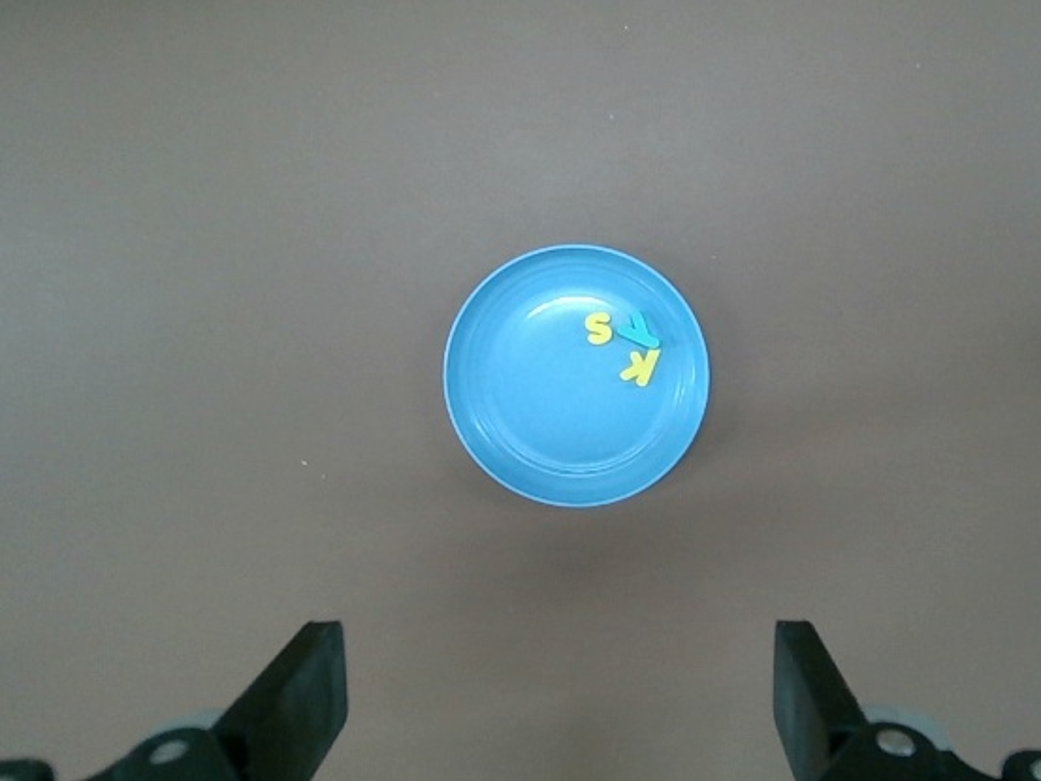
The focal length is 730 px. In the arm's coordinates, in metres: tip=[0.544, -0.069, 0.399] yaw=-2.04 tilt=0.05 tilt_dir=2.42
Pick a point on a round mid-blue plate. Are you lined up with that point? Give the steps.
Round mid-blue plate: at (575, 358)
Where the gripper would land: (602, 370)
Gap right in the picture: about -0.021 m
Gap up in the picture: about 0.010 m
Picture right, in the arm's axes = (cos(yaw), sin(yaw)) = (cos(-2.04), sin(-2.04)) = (-0.452, -0.892)
Picture up, in the arm's axes = (-sin(yaw), cos(yaw)) = (0.892, -0.452)
Move = gap right * picture right + gap up * picture up = -0.021 * (-0.452, -0.892) + 0.010 * (0.892, -0.452) = (0.018, 0.014) m
Target = tip + move = (0.544, -0.069) + (0.018, 0.014) = (0.562, -0.055) m
Length of the move = sqrt(0.018^2 + 0.014^2) = 0.023 m
Lined up (within 0.02 m)? 0.023 >= 0.02, so no
